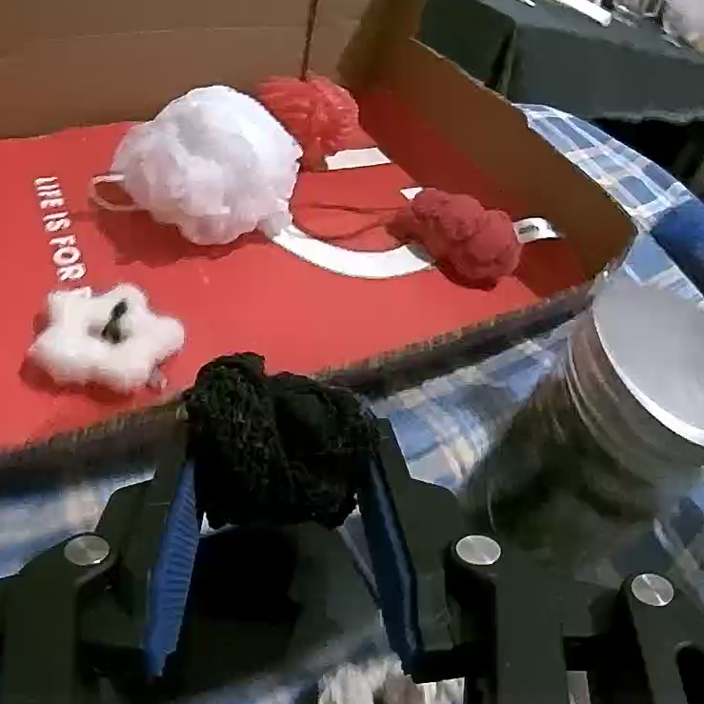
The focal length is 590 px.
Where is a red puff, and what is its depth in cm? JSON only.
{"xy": [317, 114], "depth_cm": 35.0}
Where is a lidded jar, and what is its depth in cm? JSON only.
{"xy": [617, 424], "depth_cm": 11.4}
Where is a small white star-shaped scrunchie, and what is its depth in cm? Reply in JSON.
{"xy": [105, 338], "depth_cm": 24.2}
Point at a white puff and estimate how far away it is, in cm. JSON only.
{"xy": [208, 171], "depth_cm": 26.8}
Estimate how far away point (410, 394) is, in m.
0.257
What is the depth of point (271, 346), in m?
0.261
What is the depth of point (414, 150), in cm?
41.2
